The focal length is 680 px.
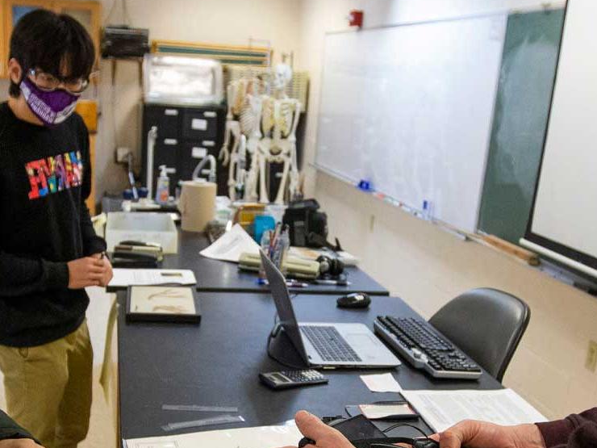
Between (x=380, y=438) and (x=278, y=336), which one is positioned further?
(x=278, y=336)

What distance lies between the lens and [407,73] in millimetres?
4459

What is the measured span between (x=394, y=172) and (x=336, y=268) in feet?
6.71

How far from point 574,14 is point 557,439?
7.53ft

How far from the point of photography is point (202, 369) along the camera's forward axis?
5.52 ft

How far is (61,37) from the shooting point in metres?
1.77

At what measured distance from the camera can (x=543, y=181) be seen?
10.1ft

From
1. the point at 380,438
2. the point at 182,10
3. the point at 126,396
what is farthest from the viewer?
the point at 182,10

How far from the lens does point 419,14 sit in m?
4.38

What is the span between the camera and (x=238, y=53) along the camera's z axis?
680 cm

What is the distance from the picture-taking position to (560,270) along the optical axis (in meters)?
2.98

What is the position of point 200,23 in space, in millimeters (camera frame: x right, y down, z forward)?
(-1001, -1998, 6753)

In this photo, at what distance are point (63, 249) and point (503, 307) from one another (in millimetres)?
1321

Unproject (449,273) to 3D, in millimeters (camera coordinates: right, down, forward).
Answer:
(869, 290, 4025)

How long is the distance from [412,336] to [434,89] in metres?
2.44

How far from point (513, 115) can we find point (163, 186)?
2.08m

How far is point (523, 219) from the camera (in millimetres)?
3241

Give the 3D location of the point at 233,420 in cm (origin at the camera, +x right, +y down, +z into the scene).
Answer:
(-14, 42, 144)

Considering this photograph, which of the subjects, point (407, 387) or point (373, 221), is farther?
point (373, 221)

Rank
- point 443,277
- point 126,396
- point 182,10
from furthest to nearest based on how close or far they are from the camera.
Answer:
1. point 182,10
2. point 443,277
3. point 126,396

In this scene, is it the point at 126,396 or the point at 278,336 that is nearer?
the point at 126,396

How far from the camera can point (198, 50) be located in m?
6.75

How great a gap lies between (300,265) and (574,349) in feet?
4.10
